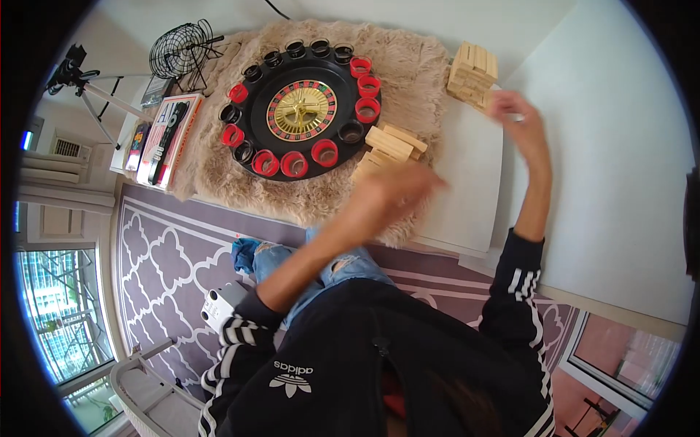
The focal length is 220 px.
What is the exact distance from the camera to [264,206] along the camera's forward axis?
1.152 feet

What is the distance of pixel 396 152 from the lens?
309 mm

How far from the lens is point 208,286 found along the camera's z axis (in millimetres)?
774

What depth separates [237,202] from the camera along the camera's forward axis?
351 mm

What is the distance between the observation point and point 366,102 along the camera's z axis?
1.037 feet

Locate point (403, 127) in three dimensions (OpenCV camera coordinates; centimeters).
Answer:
(7.6, -16.9, 36.1)

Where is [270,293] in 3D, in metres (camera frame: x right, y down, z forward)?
(-0.113, 0.089, 0.258)

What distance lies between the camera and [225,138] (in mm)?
323

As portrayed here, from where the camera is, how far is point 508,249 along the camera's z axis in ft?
0.968

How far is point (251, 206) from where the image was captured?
14.12 inches

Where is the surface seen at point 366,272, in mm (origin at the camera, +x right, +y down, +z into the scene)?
(16, 121, 554)

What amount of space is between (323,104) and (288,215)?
0.212m

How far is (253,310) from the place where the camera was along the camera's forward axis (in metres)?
0.264
